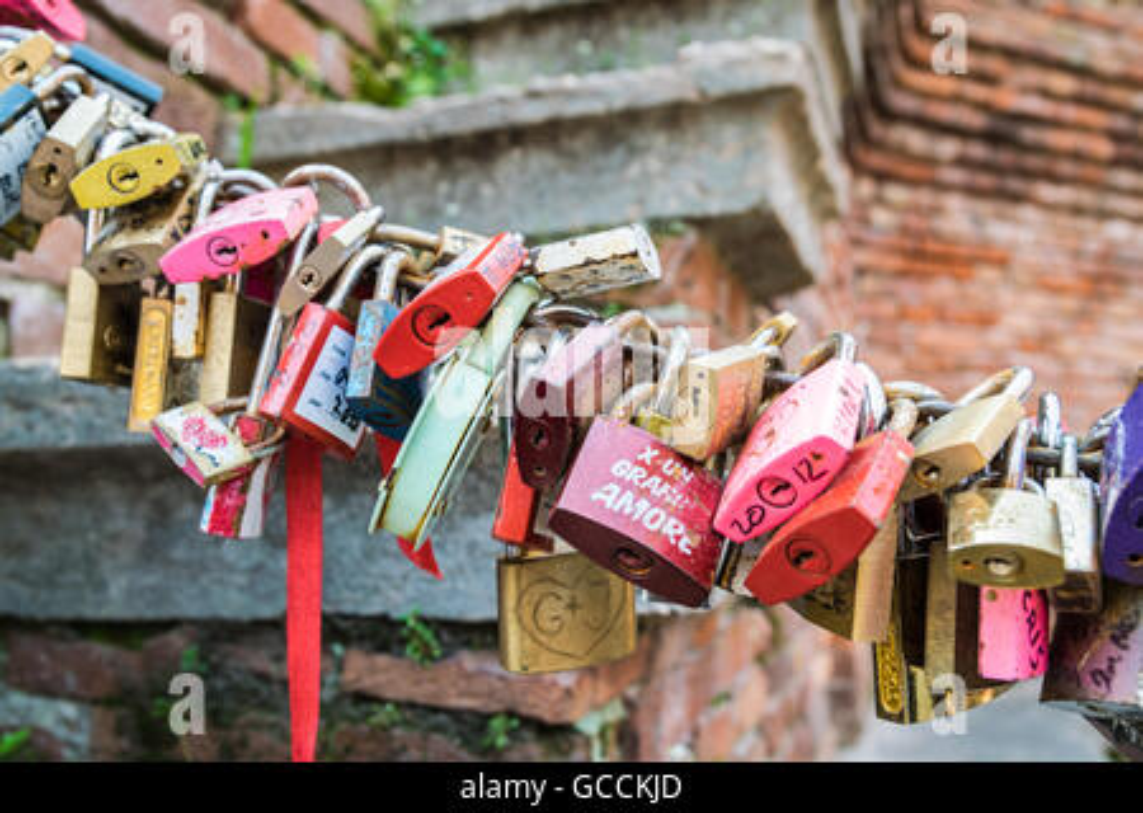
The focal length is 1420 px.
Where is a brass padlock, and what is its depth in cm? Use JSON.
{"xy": [1007, 529], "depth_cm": 38.5}
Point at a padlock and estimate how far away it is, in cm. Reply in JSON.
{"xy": [641, 504], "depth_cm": 40.5}
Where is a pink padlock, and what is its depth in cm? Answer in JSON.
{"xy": [796, 445], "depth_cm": 38.8}
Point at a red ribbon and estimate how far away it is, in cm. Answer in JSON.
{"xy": [306, 593], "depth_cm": 47.9}
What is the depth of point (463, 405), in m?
0.417
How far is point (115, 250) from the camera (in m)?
0.475
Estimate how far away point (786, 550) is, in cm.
39.4
